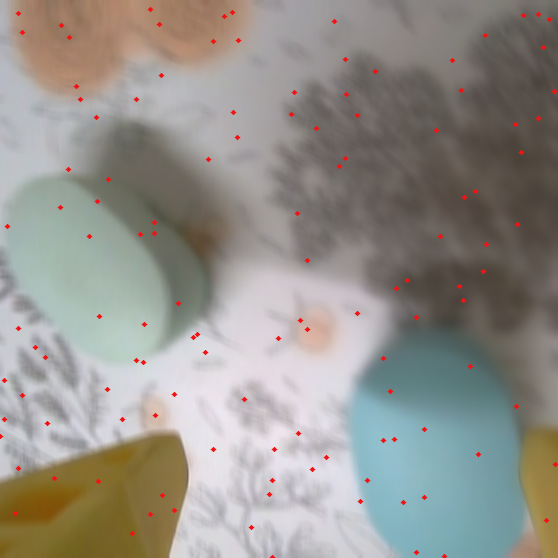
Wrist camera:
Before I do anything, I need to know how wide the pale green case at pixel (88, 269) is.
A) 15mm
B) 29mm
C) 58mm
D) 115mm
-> C
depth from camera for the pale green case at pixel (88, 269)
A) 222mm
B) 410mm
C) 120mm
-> C
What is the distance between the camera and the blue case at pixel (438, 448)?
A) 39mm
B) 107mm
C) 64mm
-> B
